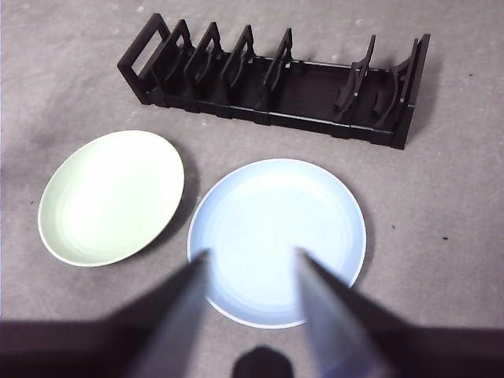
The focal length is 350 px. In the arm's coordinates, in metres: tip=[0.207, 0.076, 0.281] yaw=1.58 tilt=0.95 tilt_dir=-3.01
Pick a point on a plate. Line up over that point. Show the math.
Plate: at (273, 206)
Going straight down, the gripper lands at: (301, 365)
Error right in the image ~ -0.023 m
Error up in the image ~ 0.175 m
Image right, in the arm's axes = (cos(yaw), sin(yaw)) = (cos(1.58), sin(1.58)) = (-0.009, 1.000)
Image up, in the arm's axes = (-sin(yaw), cos(yaw)) = (-1.000, -0.009)
Move = error right * image right + error up * image up = -0.023 * (-0.009, 1.000) + 0.175 * (-1.000, -0.009) = (-0.175, -0.025) m
Target = tip + move = (0.207, 0.076) + (-0.175, -0.025) = (0.032, 0.051) m
Length of the move = sqrt((-0.175)**2 + (-0.025)**2) = 0.177 m
Lined up before the move (within 0.02 m)? 0.177 >= 0.02, so no
